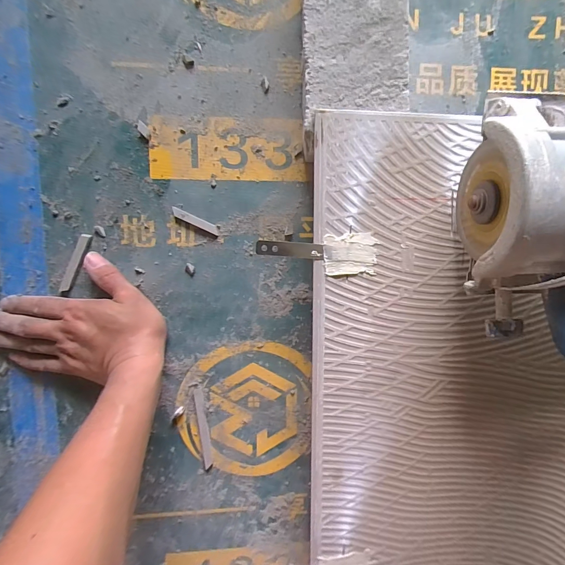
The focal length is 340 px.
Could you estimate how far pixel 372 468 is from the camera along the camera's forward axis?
34.9 centimetres

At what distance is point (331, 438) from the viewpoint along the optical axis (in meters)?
0.345

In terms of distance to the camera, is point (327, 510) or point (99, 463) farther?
point (327, 510)

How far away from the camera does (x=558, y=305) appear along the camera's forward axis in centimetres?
24.9

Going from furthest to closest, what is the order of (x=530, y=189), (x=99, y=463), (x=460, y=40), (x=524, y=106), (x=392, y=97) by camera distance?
(x=460, y=40), (x=392, y=97), (x=99, y=463), (x=524, y=106), (x=530, y=189)

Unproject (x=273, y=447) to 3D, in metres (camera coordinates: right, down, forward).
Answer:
(-0.007, 0.190, 0.407)

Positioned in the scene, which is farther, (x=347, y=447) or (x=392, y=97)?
(x=347, y=447)

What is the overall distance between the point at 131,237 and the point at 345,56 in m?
0.283

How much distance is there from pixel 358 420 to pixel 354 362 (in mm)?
61

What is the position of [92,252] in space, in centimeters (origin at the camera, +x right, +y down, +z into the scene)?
(-19.3, -3.3, 37.3)

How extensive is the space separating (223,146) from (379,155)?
0.545 ft

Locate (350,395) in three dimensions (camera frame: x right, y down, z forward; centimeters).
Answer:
(7.0, 11.2, 33.9)

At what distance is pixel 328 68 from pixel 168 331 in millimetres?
313

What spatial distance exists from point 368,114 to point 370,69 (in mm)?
46

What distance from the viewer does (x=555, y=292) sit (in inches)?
9.91

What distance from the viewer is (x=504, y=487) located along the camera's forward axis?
0.346m

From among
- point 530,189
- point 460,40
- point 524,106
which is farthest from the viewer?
point 460,40

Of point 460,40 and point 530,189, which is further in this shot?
point 460,40

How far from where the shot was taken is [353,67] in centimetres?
30.5

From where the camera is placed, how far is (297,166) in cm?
36.4

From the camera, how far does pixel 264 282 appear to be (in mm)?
381

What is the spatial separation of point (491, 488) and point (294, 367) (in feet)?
0.796

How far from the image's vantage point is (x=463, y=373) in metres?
0.332
